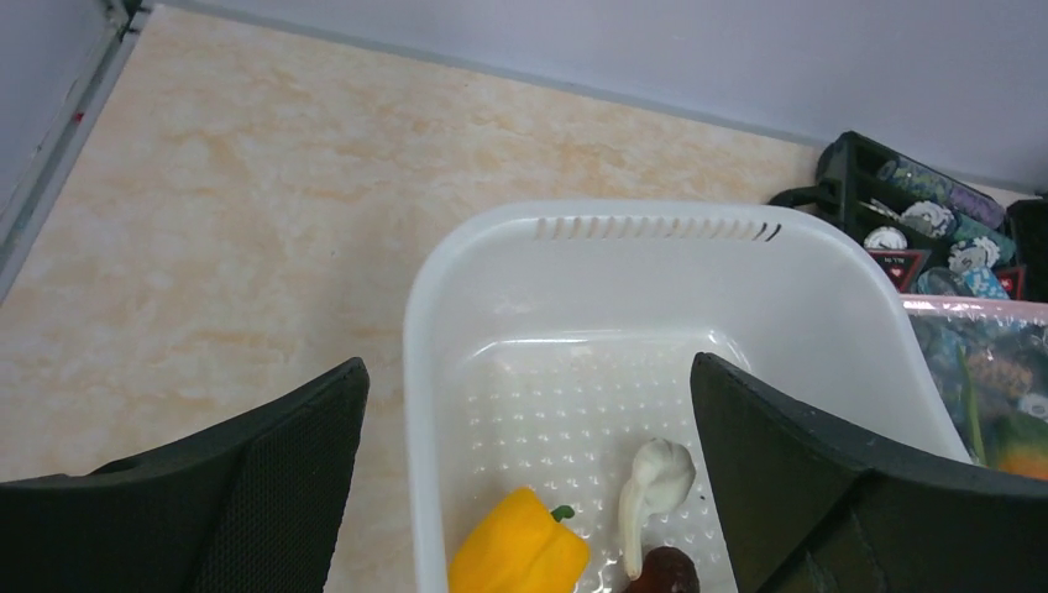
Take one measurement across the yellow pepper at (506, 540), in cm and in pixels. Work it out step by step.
True size ≈ 7.2 cm
Endpoints: (466, 540), (582, 540)
Apparent size = 582 - 466 = 116 px
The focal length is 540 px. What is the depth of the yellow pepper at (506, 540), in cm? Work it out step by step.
Depth = focal length * true size / apparent size = 540 * 7.2 / 116 = 33.5 cm
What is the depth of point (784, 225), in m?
0.38
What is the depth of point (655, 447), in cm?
39.8
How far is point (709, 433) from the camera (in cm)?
13.2
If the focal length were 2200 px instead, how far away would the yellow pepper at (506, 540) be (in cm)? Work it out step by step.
Depth = focal length * true size / apparent size = 2200 * 7.2 / 116 = 136.6 cm
